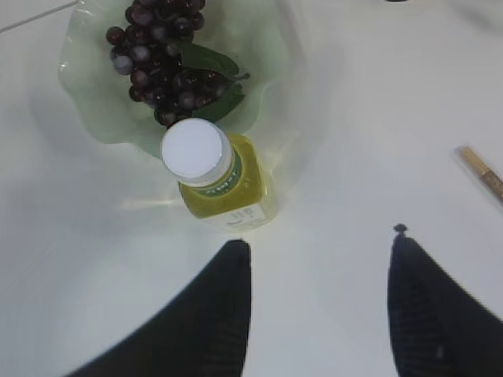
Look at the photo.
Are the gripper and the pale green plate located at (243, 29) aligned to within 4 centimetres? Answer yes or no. No.
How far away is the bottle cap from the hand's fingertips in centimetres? ~19.0 centimetres.
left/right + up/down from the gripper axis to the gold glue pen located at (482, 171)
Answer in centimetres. Right: 16.6 centimetres, down: 12.4 centimetres.
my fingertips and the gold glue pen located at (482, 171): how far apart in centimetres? ~40.0 centimetres.
